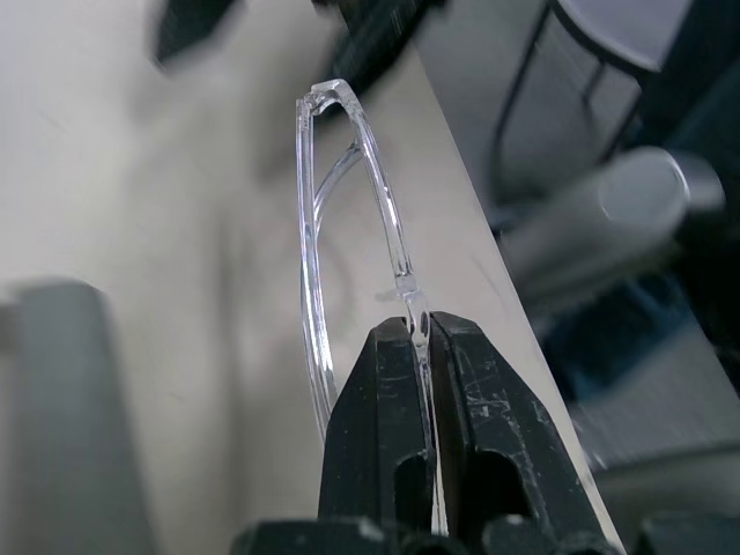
How much farther away does the spot at pixel (x=540, y=268) sit than the spot at pixel (x=139, y=178), in centimeters?
27 cm
How far back from the lens is the spot at pixel (x=676, y=180), in centimeters?
32 cm
From this vantage point, how far off is the spot at pixel (x=631, y=228), in centimeters?
35 cm
Which is farther away in this picture, the spot at pixel (x=537, y=450) or the spot at pixel (x=650, y=424)?
the spot at pixel (x=650, y=424)
Please compute the straight-line distance between the spot at pixel (x=631, y=228) and the spot at pixel (x=650, y=424). Give it in centimeters.
69 cm
Give me the depth of the spot at pixel (x=266, y=186). Give it in centimeters.
18 cm
